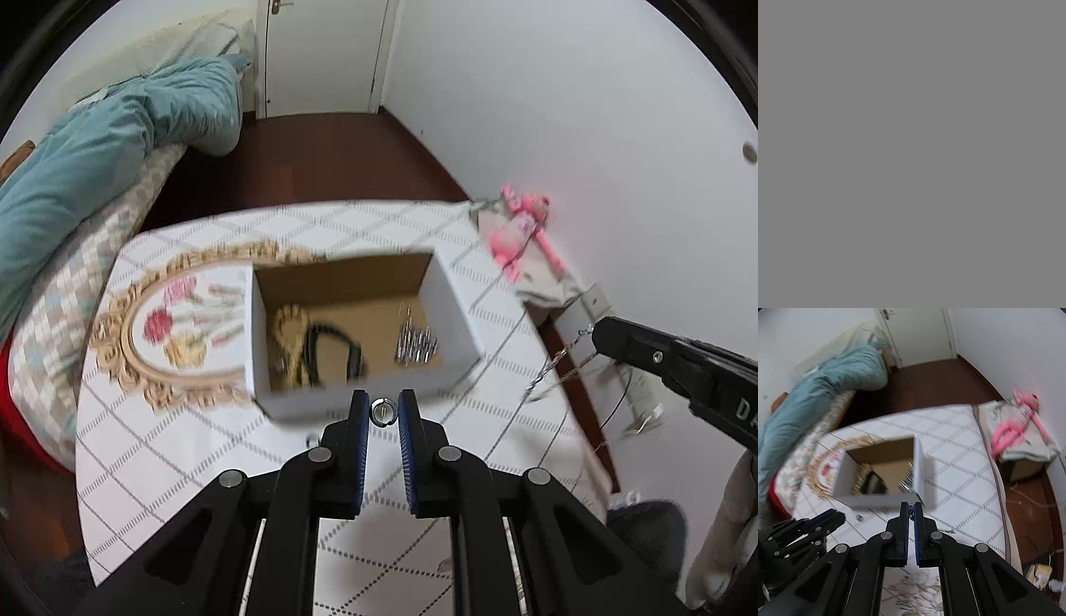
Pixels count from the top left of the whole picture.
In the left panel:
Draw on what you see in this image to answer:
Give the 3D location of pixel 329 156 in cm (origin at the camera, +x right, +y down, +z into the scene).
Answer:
(-27.6, -86.0, 132.3)

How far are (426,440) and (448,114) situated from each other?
4.897 feet

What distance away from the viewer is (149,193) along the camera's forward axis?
430mm

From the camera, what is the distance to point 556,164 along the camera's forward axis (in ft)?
2.177

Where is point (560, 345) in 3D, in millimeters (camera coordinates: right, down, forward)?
(574, 75, 810)

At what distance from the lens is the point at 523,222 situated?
2.463 ft

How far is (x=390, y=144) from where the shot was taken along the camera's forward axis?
152.1 centimetres

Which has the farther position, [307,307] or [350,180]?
[350,180]

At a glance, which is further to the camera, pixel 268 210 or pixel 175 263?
pixel 268 210

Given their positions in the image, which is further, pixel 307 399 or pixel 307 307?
pixel 307 307

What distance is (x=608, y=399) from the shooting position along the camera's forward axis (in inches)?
24.83

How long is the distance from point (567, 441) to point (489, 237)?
0.692m

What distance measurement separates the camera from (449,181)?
126.4 cm

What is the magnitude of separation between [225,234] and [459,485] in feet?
1.303

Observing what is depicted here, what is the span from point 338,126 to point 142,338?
1893 mm

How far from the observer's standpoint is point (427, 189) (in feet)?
4.182

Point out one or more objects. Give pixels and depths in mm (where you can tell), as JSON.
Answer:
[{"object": "quilted white worktop", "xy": [474, 293], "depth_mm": 349}, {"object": "thin silver chain", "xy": [560, 363]}, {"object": "open cardboard box", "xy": [350, 326], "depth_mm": 296}, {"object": "gold chain", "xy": [288, 338]}, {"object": "small silver ring", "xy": [382, 411]}, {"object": "ornate gold-framed tray", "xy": [142, 341], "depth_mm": 244}]

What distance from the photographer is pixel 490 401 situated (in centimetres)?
27.5
